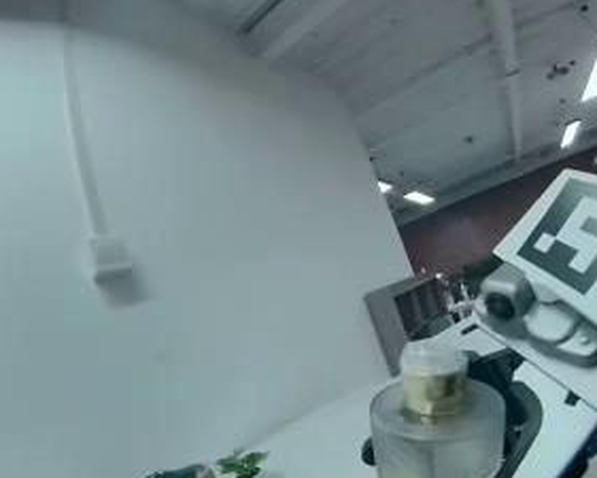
<question>Say the depth of point column 357, row 292. (in meters)</question>
<answer>1.48 metres.</answer>
<question>Along the camera's depth axis, how much farther is point column 489, row 241 than point column 442, row 442? (in meters)</question>
<answer>4.37 metres.</answer>
<question>From this vantage point, how far off is point column 353, row 143? (in meters)</question>
<answer>2.22 metres.</answer>
<question>Given point column 564, row 96 and point column 491, row 88, return the one closer to the camera.</question>
<answer>Point column 491, row 88.</answer>
